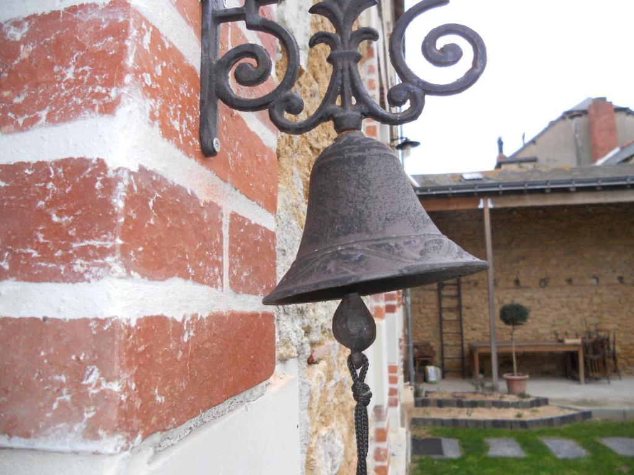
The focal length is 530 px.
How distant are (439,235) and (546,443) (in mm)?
6657

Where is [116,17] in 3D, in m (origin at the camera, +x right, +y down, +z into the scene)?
(-0.21, -0.23, 0.56)

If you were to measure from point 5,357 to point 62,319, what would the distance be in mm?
68

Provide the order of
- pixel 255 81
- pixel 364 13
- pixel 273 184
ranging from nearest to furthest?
pixel 255 81 → pixel 273 184 → pixel 364 13

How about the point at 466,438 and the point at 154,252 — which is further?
the point at 466,438

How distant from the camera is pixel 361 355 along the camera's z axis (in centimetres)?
76

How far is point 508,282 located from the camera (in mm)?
11602

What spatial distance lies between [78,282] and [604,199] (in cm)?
1091

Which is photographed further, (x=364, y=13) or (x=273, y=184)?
(x=364, y=13)

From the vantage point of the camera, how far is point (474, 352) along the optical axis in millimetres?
10727

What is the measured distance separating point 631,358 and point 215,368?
12.7 metres

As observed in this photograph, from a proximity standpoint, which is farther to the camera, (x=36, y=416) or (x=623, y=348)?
(x=623, y=348)

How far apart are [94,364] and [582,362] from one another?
11.4m

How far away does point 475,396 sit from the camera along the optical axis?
8508mm

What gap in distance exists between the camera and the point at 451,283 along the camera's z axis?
11.7m

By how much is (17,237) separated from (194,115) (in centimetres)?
27

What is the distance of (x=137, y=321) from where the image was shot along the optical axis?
0.52 metres

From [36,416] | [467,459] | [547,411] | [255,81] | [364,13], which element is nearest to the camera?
[36,416]

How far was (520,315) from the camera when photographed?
9.55 m

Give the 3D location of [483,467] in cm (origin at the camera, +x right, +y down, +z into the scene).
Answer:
(175, 241, 561)

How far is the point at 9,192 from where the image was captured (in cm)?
54

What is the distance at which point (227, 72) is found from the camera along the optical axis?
2.43 feet

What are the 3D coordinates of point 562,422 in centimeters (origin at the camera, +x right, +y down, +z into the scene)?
(337, 254, 733)
